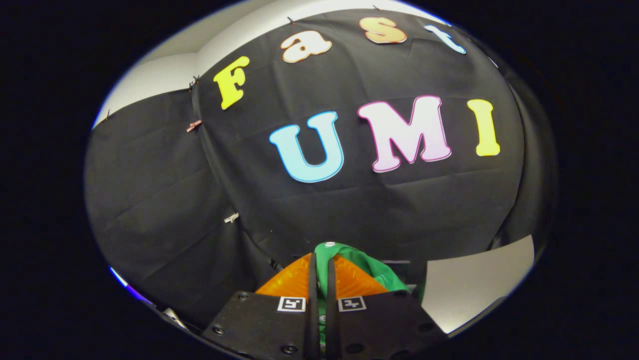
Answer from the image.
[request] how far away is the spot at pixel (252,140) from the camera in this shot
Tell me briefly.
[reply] The distance between the lens and the spot at pixel (252,140) is 0.740 meters.
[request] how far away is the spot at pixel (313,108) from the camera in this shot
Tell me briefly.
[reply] The distance between the lens and the spot at pixel (313,108) is 0.608 meters.
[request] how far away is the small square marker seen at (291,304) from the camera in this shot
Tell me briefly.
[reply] The distance between the lens and the small square marker seen at (291,304) is 0.060 meters.
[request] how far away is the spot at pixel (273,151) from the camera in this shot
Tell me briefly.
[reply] The distance between the lens and the spot at pixel (273,151) is 0.740 meters.
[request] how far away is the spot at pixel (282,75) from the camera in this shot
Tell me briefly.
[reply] The distance between the lens and the spot at pixel (282,75) is 0.560 meters.
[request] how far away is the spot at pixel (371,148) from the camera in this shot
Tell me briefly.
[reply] The distance between the lens and the spot at pixel (371,148) is 0.625 meters.
